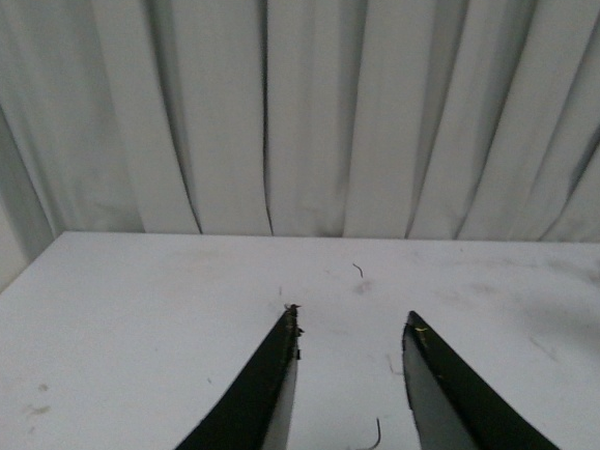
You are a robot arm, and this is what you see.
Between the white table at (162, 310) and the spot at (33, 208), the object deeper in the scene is the spot at (33, 208).
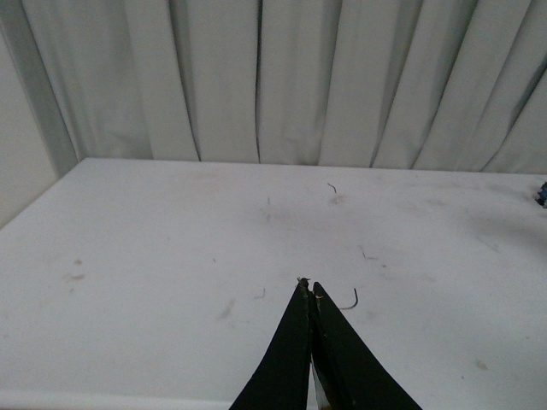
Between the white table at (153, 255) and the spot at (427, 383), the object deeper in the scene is the white table at (153, 255).
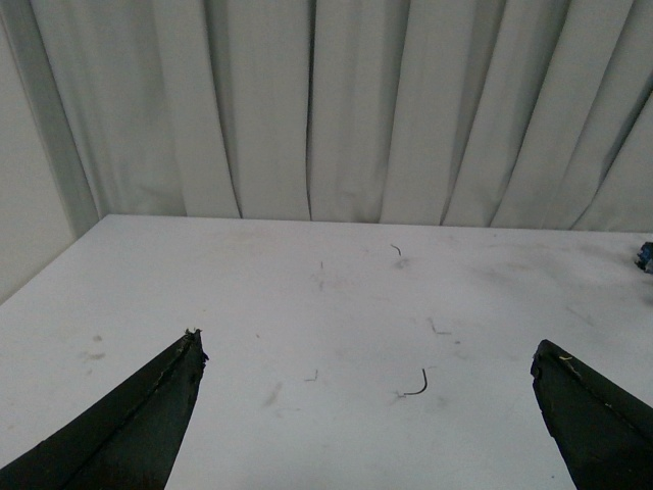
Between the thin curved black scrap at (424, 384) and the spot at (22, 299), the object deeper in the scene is the spot at (22, 299).
